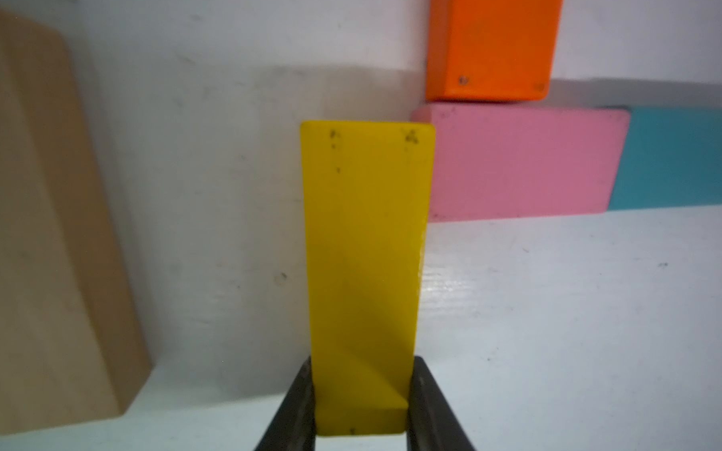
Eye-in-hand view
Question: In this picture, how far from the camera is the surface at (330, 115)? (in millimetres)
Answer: approx. 66 mm

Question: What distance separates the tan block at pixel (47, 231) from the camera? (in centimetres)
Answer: approx. 5.6 cm

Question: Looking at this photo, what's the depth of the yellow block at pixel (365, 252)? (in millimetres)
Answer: approx. 68 mm

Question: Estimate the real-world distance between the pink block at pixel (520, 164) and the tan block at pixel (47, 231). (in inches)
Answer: approx. 4.2 in

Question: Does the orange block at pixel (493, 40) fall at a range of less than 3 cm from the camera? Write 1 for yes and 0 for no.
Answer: 0

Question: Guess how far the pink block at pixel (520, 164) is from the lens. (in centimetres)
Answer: approx. 6.8 cm

